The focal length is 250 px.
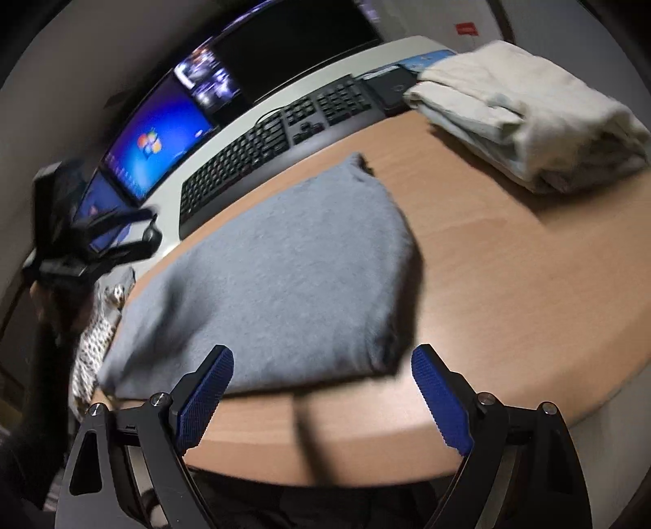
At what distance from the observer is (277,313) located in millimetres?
177

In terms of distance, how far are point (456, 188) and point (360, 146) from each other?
16.4 cm

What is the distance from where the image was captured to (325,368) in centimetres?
13.4

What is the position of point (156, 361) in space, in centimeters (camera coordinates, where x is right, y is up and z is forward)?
(-20.2, -10.2, 24.6)

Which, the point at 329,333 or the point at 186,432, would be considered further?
the point at 329,333

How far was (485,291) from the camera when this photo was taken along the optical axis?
4.73 inches

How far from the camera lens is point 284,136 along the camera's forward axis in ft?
1.23

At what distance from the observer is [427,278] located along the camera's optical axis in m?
0.15

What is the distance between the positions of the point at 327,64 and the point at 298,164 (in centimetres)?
46.1

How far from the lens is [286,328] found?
163 mm

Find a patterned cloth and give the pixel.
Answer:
(93, 337)

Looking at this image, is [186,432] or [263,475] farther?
[263,475]

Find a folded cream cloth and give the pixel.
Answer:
[529,118]

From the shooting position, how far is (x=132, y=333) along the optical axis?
0.33 metres

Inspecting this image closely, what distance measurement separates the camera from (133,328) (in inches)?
13.13

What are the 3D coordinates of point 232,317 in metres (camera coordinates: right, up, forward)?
(-0.078, -0.034, 0.206)

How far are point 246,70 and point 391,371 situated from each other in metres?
0.82

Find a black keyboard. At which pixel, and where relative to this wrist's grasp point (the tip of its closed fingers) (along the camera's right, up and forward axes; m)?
(277, 143), offset (-0.078, 0.264, 0.248)

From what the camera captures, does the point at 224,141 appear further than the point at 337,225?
Yes

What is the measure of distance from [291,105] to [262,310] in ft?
1.36
